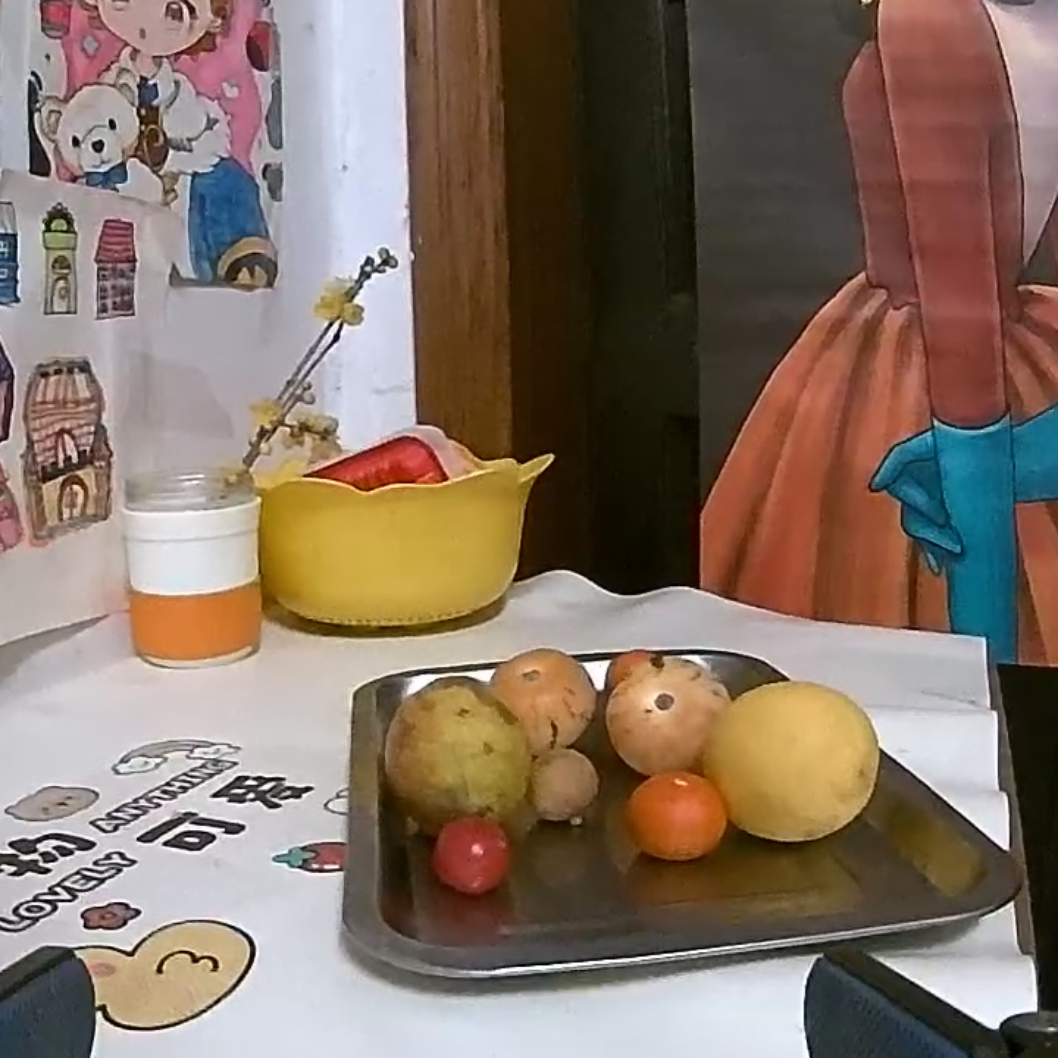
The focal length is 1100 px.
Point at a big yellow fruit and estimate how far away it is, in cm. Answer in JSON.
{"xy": [788, 757], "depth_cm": 35.4}
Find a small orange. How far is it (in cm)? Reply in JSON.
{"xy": [681, 819], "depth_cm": 36.0}
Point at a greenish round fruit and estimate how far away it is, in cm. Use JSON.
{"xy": [459, 750], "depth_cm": 37.3}
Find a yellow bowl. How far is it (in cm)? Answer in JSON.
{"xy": [390, 551], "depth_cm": 66.6}
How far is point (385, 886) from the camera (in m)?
0.33
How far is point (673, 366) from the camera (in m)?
0.98
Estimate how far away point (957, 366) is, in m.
0.88
